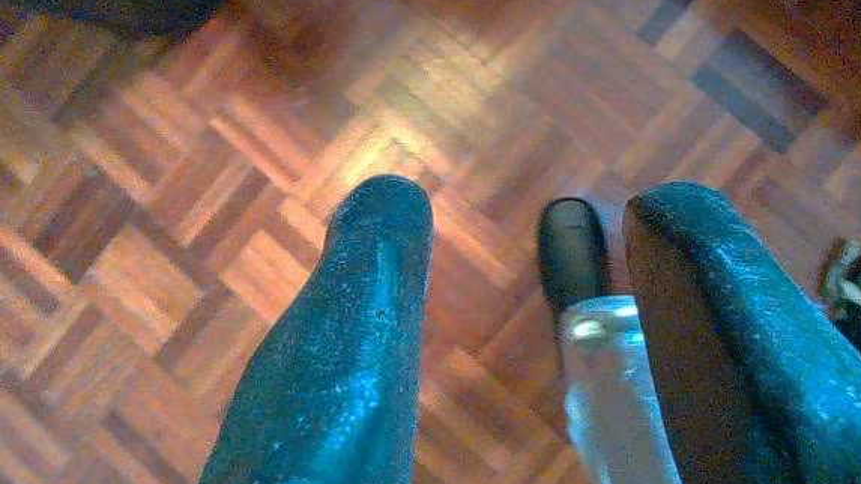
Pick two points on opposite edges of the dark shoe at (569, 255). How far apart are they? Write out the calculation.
Physical size ≈ 7.0 cm
Edges: (540, 259), (606, 251)
Size in the image = sqrt((606 - 540)^2 + (259 - 251)^2) = 66 px
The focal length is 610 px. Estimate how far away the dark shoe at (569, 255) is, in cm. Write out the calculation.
Distance = focal length * physical size / size in the image = 610 * 7.0 / 66 = 64.7 cm
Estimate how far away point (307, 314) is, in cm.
6.4
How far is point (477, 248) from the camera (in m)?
0.664
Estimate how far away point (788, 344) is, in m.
0.060
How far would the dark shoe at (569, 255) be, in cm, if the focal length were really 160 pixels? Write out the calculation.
Distance = focal length * physical size / size in the image = 160 * 7.0 / 66 = 17.0 cm
